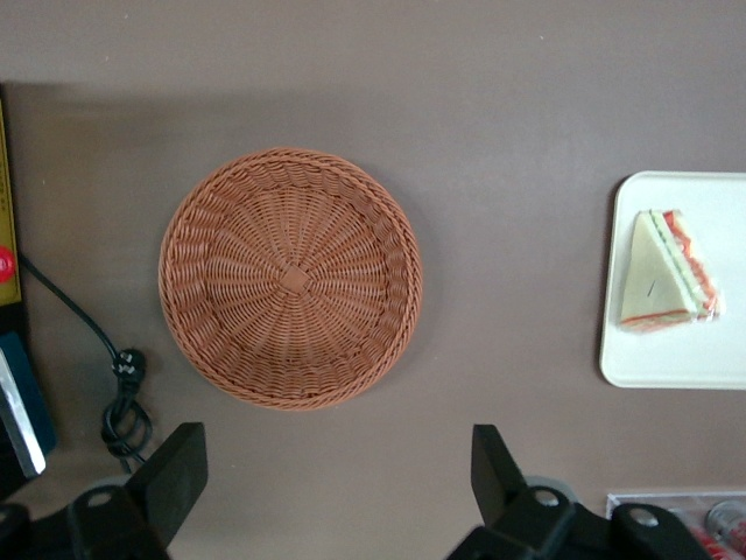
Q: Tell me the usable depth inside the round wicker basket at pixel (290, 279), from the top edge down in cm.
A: 4.6 centimetres
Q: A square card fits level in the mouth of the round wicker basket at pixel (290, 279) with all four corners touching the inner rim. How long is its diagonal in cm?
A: 27.6 centimetres
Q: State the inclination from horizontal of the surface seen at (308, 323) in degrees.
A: 2°
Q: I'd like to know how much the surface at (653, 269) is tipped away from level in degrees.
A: 89°
